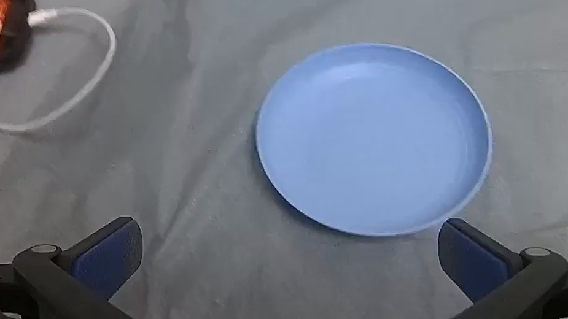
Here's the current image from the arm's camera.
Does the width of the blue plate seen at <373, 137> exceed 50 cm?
no

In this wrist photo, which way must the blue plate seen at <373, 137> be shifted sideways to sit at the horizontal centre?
left

